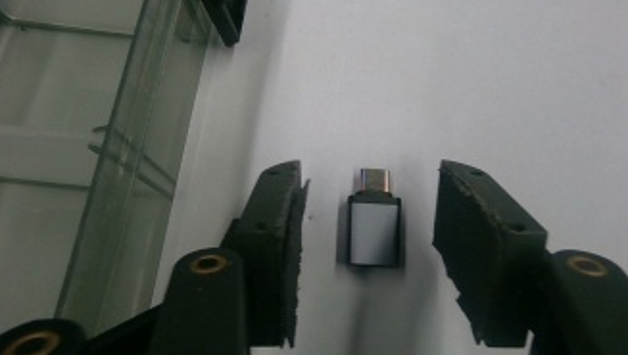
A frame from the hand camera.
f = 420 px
Operator: Depth check: which is nearer the camera, the spot at (465,261) or the spot at (500,100)?
Robot: the spot at (465,261)
Operator: how far away is the spot at (181,41) from the camera in this shot
No need to be exact.
Robot: about 10 cm
Operator: Could you estimate how far the spot at (544,16) is from the camera? No need to be exact.
Robot: about 14 cm
Operator: distance from the spot at (114,137) to the spot at (181,45)? No need to be exact.
Robot: about 3 cm
Operator: Taking depth into account, what's the distance between the spot at (465,261) and the spot at (141,204)? No need to be exact.
Robot: about 7 cm
Operator: Check which of the spot at (114,137) and the spot at (181,45) is farther from the camera.
Robot: the spot at (181,45)
